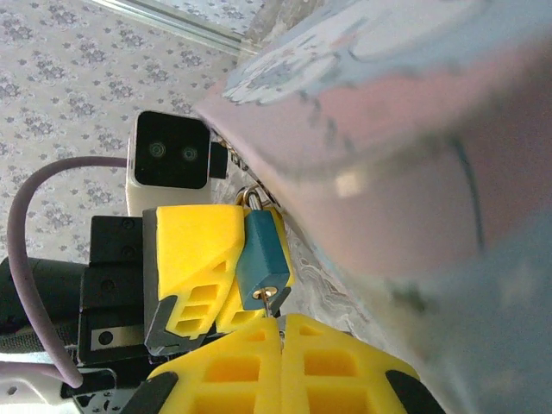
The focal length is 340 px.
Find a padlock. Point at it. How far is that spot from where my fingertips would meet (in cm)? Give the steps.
Where the fingertips would meet: at (280, 334), depth: about 9.3 cm
Padlock: at (263, 269), depth: about 10.4 cm
Forward = object depth - fingertip depth = 10.4 - 9.3 = 1.1 cm
Right of the fingertips: about -0.5 cm
Down from the fingertips: about -1.6 cm
Straight-line distance = sqrt(forward^2 + right^2 + down^2) = sqrt(1.1^2 + (-0.5)^2 + (-1.6)^2) = 2.0 cm
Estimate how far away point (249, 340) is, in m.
0.077
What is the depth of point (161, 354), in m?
0.147
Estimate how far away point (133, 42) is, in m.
0.728
